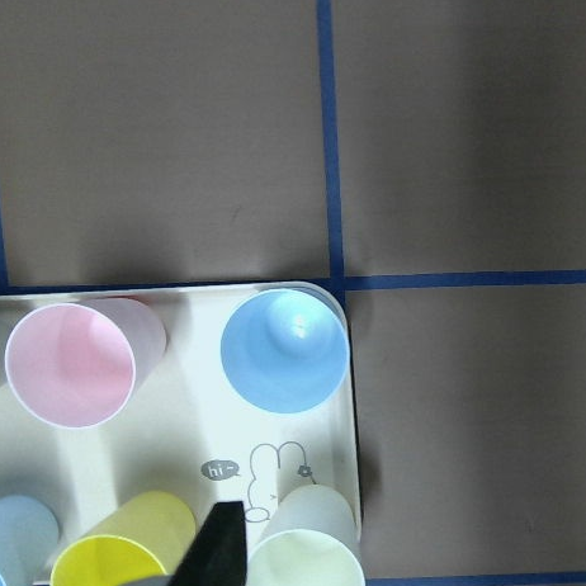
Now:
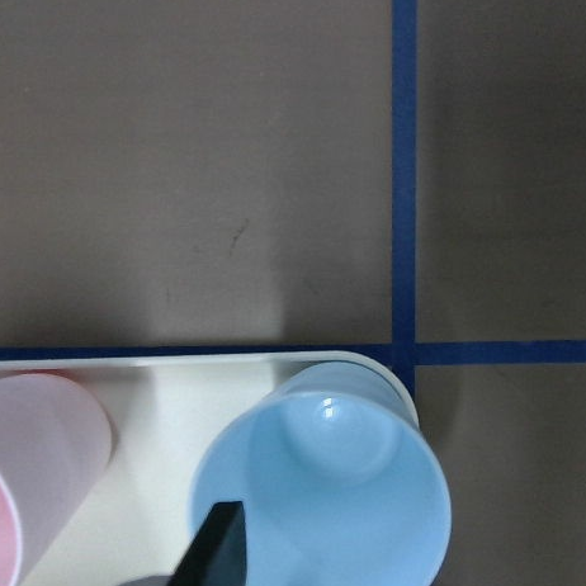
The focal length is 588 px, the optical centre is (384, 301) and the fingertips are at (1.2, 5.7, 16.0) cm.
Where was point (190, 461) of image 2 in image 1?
[212, 350]
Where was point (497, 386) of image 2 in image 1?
[394, 302]
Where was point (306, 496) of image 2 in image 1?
[280, 364]
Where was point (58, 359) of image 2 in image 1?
[133, 289]
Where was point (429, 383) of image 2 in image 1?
[354, 301]
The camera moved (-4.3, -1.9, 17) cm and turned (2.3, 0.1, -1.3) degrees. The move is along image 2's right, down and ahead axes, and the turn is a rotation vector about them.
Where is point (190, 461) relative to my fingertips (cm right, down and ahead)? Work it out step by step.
In image 1: (212, 350)
Lens distortion: small
With the camera's turn undone = (212, 350) rotated by (-2.3, -0.1, 1.3) degrees = (209, 370)
Parallax in y = 370 - 461 = -91 px
Pixels from centre = 370 - 301 = 69 px
Depth = (focal length * move down - pixels from centre * move ahead) / parallax = (588 * (-1.9) - 69 * 17) / (-91) = (-1117.2 - 1173) / (-91) = -2290.2 / (-91) = 25.2 cm
Right of the camera = (x - centre x) * depth / focal length = (190 - 384) * 25.2 / 588 = -8.3 cm
Down from the camera = (y - centre y) * depth / focal length = (461 - 301) * 25.2 / 588 = 6.9 cm
Offset = (right, down, depth) - fingertips = (-8.3, 6.9, 25.2) - (1.2, 5.7, 16.0) = (-9.5, 1.2, 9.2) cm
Between the fingers? no
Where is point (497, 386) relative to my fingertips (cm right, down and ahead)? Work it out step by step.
In image 1: (394, 302)
Lens distortion: small
With the camera's turn undone = (394, 302) rotated by (-2.3, -0.1, 1.3) degrees = (393, 326)
Parallax in x = 393 - 497 = -104 px
Pixels from centre = 393 - 384 = 9 px
Depth = (focal length * move right - pixels from centre * move ahead) / parallax = (588 * (-4.3) - 9 * 17) / (-104) = (-2528.4 - 153) / (-104) = -2681.4 / (-104) = 25.8 cm
Right of the camera = (x - centre x) * depth / focal length = (497 - 384) * 25.8 / 588 = 5.0 cm
Down from the camera = (y - centre y) * depth / focal length = (386 - 301) * 25.8 / 588 = 3.7 cm
Offset = (right, down, depth) - fingertips = (5.0, 3.7, 25.8) - (1.2, 5.7, 16.0) = (3.8, -2.0, 9.8) cm
Between the fingers? no
